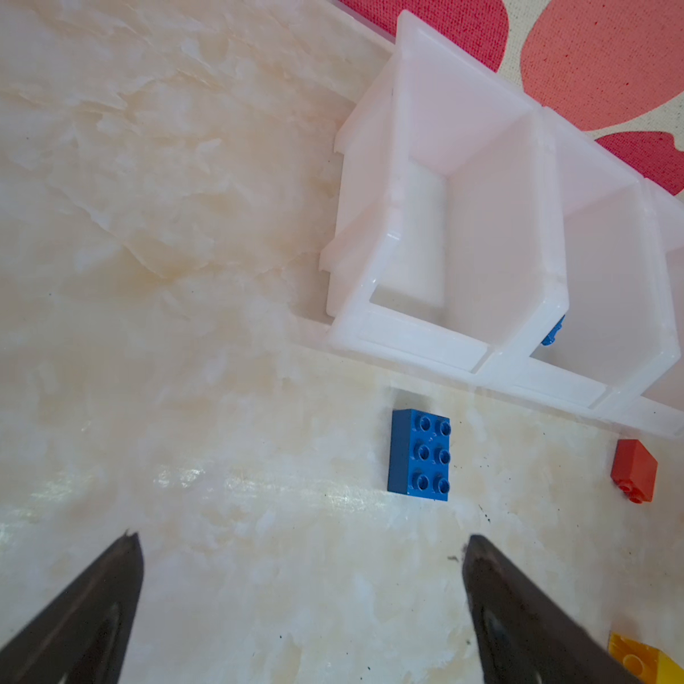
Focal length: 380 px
Prompt: Can you confirm the jaws are lined up with the containers at x=407, y=340 to within 4 cm? Yes or no?
Response: no

Prompt: Relative to the gripper, how far over to the left or right is the blue six-stud brick at x=419, y=454?
Response: 7.2 cm to the right

Prompt: What's the range from the camera to the blue six-stud brick at x=419, y=454?
Response: 22.9 cm

